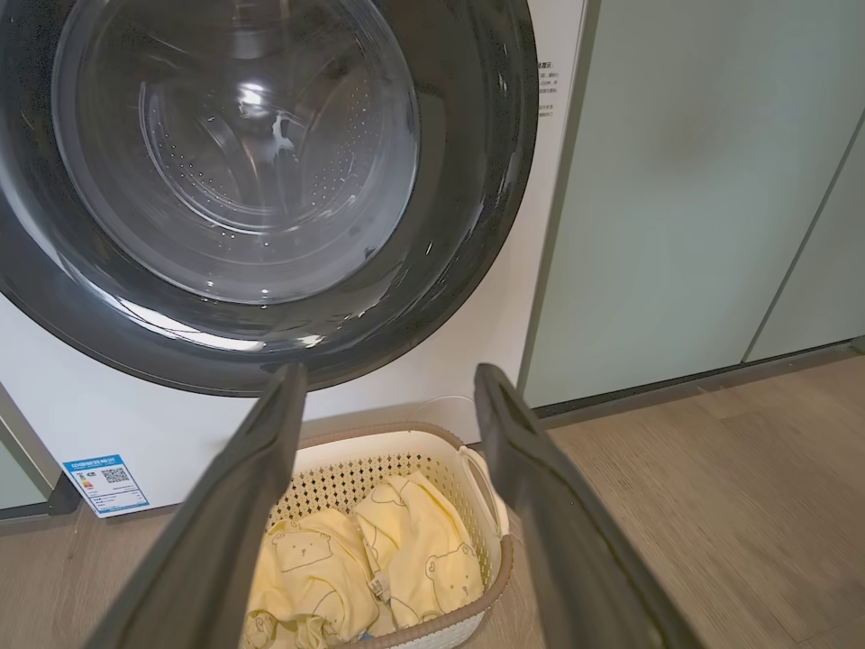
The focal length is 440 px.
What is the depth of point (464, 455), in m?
0.50
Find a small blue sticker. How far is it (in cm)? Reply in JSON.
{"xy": [100, 474], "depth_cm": 53.8}
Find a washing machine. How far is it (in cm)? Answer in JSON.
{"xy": [216, 190], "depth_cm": 40.5}
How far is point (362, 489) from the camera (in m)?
0.58
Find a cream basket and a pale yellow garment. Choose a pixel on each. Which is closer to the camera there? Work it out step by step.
Cream basket: at (344, 461), depth: about 55.0 cm
Pale yellow garment: at (420, 553), depth: about 46.2 cm
Depths: 46.2 < 55.0
Answer: pale yellow garment
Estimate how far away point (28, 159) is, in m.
0.33
